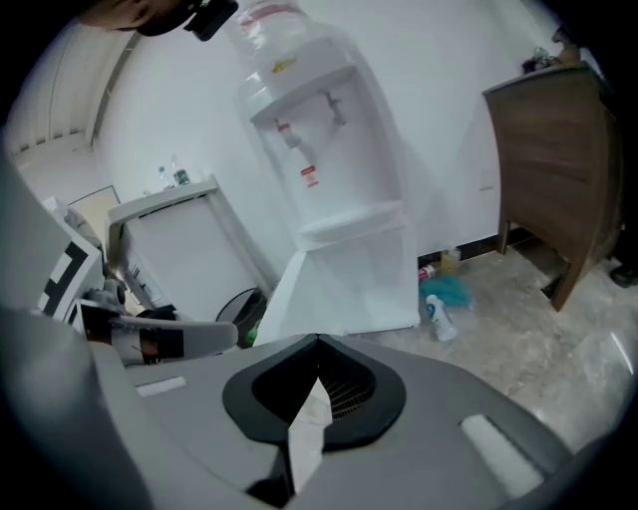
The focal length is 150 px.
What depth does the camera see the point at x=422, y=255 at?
59.9 centimetres.
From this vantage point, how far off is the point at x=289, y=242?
66.7 centimetres.
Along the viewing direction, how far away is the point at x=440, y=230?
52.8 centimetres.
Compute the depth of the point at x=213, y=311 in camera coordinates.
49.6 centimetres.
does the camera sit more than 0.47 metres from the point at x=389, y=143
No.
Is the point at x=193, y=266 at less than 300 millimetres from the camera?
No.
